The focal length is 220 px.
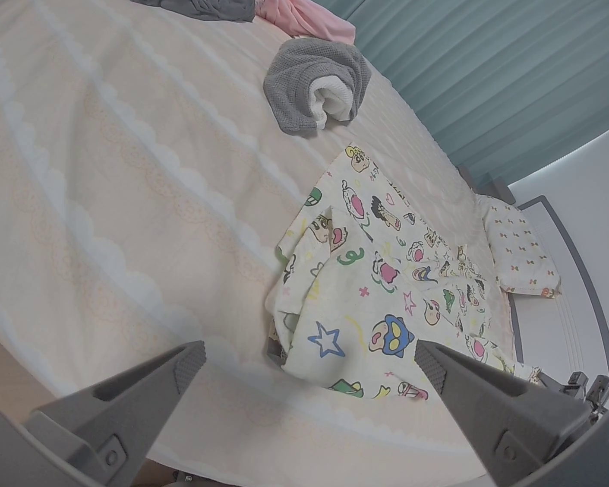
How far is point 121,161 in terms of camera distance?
0.120 metres

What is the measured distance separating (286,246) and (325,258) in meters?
0.033

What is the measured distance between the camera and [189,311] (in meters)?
0.120

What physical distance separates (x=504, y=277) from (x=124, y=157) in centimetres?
121.9

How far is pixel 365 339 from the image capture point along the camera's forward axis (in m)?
0.154

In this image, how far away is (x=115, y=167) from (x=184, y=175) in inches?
1.91

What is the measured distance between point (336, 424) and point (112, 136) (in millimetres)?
273

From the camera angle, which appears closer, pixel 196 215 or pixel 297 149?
pixel 196 215

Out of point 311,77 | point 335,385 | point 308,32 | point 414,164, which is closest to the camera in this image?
point 335,385

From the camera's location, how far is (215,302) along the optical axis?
0.431 feet

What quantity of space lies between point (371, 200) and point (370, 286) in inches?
6.49

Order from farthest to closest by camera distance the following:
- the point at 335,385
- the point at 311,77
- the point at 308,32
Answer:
the point at 308,32 > the point at 311,77 > the point at 335,385

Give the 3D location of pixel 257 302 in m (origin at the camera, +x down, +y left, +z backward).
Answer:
(0.040, 0.032, -0.149)

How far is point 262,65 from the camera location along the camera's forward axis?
0.887 feet

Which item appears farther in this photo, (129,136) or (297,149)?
(297,149)

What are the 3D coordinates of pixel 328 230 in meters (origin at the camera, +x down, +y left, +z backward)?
(-0.011, -0.022, -0.201)

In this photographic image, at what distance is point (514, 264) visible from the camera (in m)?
0.782

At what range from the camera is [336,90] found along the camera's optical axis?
9.11 inches

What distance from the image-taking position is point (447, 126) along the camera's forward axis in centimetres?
124.6

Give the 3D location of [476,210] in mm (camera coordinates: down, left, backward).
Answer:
(-168, -926, -1008)

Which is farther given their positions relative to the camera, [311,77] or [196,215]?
[311,77]

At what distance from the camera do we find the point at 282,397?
0.132m

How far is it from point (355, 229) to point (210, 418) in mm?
174
